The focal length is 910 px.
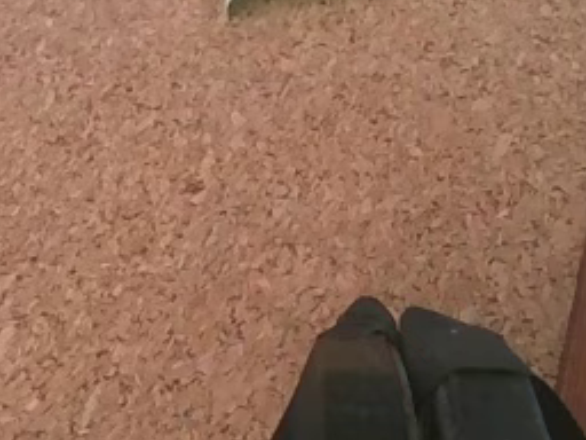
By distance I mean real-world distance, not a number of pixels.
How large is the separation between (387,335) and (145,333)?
3.4 centimetres

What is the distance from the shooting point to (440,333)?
9.4cm

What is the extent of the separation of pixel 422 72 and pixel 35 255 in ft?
0.205

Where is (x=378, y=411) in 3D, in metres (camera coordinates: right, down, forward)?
(0.007, 0.016, 0.074)

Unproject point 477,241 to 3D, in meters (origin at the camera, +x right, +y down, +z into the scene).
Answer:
(0.023, 0.003, 0.113)

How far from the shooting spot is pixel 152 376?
0.360 feet

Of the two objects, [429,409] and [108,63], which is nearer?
[429,409]

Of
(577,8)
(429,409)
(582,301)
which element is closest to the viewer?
(429,409)

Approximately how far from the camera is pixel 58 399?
4.34 inches

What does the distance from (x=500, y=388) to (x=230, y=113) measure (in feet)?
0.236

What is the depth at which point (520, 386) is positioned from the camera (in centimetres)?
8.0

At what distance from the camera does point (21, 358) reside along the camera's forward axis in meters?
0.115

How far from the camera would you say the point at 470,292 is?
0.356 feet

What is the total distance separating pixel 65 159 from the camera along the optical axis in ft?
0.455

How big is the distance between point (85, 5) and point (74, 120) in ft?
0.100

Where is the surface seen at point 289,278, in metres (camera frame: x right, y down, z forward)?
(0.000, 0.008, 0.115)

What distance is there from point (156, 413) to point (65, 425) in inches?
0.45

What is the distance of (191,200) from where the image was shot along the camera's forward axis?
0.128 m

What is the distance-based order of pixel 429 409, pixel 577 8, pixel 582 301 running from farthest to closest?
1. pixel 577 8
2. pixel 582 301
3. pixel 429 409

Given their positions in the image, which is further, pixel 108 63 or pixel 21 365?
pixel 108 63

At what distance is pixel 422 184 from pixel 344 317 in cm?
2.4

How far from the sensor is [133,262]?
0.122 m

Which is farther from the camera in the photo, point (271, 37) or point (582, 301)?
point (271, 37)
